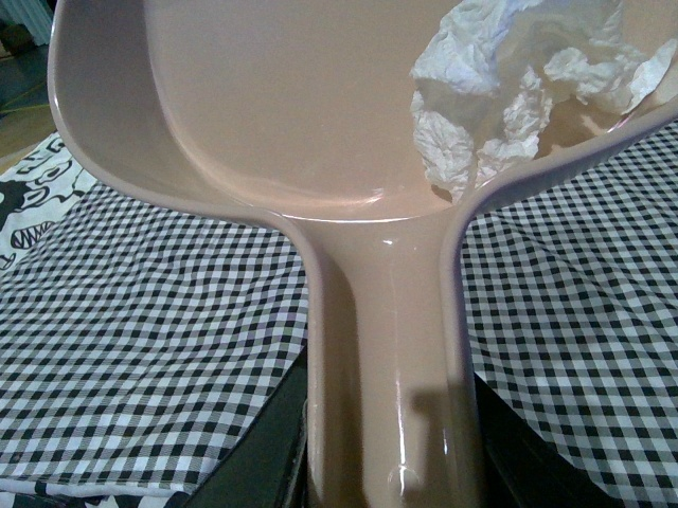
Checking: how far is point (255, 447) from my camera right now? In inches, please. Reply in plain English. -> 2.7 inches from the camera.
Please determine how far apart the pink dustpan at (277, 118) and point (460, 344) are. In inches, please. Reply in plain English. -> 5.1 inches or so.
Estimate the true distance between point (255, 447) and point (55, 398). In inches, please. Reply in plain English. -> Approximately 19.0 inches.
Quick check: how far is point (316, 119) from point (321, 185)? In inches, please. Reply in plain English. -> About 1.1 inches.
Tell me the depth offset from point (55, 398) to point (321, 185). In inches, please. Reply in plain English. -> About -11.0 inches.
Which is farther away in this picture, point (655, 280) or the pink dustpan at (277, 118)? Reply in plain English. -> Probably point (655, 280).
